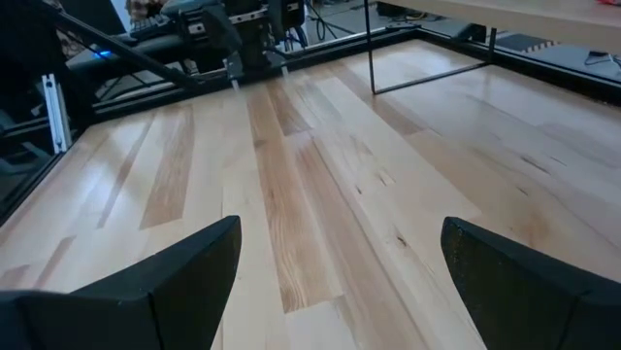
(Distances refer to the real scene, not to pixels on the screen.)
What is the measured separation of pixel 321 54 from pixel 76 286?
1.939 feet

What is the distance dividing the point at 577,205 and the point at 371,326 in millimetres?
195

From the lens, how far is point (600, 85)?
0.37 meters

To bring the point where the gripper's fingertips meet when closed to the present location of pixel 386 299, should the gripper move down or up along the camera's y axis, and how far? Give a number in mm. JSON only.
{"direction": "down", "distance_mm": 65}

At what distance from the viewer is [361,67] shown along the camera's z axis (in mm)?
620

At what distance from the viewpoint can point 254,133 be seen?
0.47 metres

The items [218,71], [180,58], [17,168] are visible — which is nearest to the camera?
[17,168]

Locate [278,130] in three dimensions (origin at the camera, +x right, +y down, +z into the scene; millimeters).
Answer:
(-53, -68, 460)

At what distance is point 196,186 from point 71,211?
0.533 ft

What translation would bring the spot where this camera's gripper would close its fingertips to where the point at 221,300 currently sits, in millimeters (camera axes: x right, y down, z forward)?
(-37, 17, -19)

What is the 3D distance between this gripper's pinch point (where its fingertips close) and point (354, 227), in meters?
0.17

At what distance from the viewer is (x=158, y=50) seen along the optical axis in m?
0.95

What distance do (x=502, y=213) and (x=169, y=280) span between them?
0.876 ft

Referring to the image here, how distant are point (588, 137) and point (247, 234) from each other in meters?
0.35

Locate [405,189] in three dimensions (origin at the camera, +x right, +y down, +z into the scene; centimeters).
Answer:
(8.7, 1.1, 30.4)

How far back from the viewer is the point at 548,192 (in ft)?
0.87

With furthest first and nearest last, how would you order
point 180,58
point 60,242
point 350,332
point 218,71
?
point 180,58, point 218,71, point 60,242, point 350,332

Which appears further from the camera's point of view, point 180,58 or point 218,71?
point 180,58

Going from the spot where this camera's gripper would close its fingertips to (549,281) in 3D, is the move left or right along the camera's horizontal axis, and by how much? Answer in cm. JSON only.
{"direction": "right", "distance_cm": 3.7}

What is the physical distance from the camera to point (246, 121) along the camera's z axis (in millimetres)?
511

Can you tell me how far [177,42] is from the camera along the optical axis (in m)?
0.96

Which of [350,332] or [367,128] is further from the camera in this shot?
[367,128]

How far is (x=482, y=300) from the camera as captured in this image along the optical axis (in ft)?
0.28

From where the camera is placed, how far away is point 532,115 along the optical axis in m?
0.37

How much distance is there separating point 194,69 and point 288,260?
958mm

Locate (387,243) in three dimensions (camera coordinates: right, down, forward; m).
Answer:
(0.059, 0.053, 0.254)
